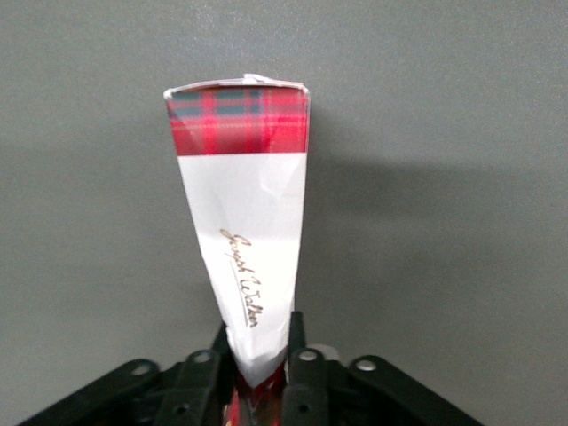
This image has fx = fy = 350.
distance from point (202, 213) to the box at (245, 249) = 18 mm
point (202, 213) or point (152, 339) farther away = point (152, 339)
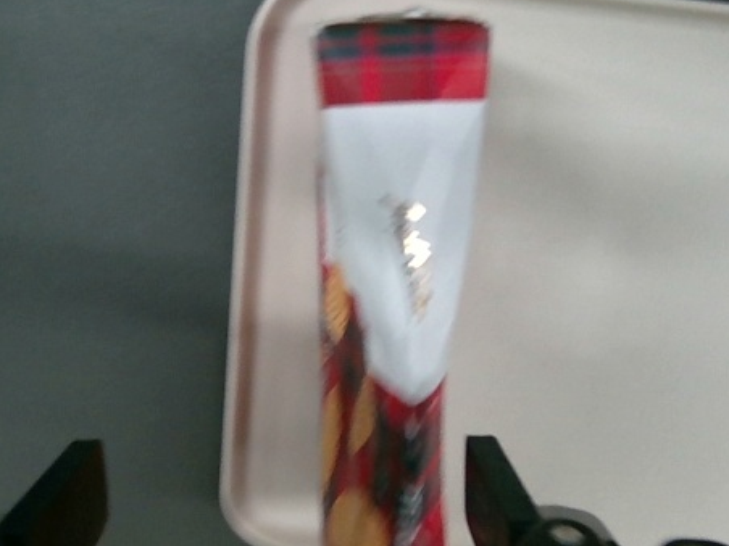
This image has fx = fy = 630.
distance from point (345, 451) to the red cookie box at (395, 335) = 39 mm
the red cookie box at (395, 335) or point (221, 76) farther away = point (221, 76)
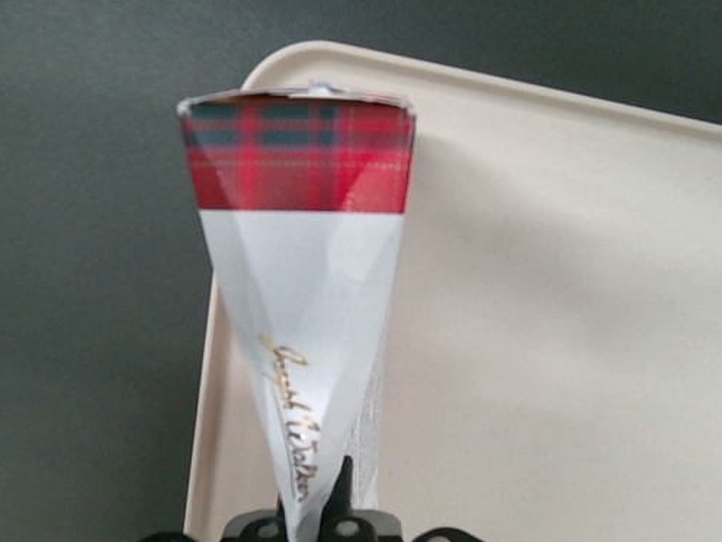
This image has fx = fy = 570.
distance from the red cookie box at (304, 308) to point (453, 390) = 173 mm
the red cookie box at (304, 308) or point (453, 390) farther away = point (453, 390)
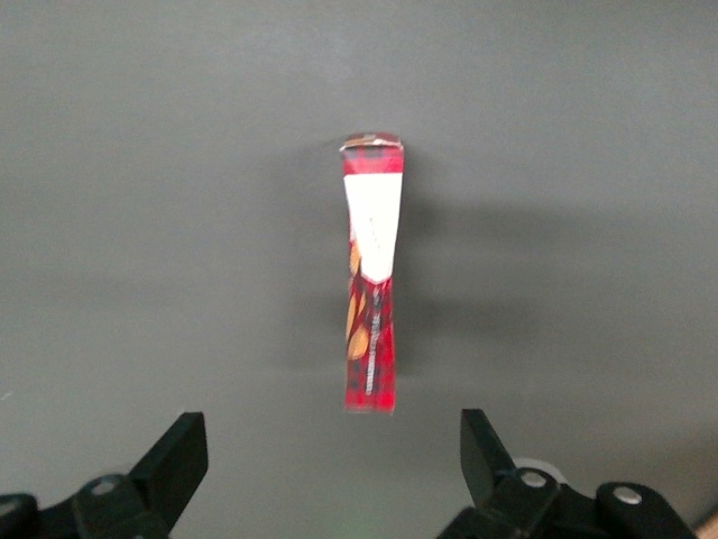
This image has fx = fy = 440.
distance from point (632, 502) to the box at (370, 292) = 233 mm
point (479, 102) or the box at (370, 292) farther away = point (479, 102)
